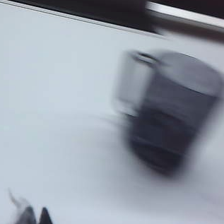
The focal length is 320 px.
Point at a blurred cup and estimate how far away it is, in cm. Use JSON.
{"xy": [172, 109], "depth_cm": 28.5}
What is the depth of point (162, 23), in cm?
71.0
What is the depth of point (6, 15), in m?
0.55
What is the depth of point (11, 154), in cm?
29.5
